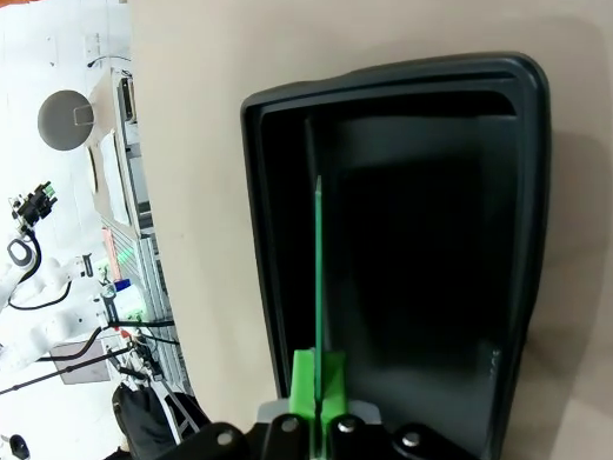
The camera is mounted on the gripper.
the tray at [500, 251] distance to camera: 0.129 m
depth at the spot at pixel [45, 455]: 2.349 m
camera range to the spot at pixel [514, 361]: 0.104 m
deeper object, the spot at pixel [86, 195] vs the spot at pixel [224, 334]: The spot at pixel [86, 195]
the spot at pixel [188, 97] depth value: 0.322 m
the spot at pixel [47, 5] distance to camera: 2.306 m
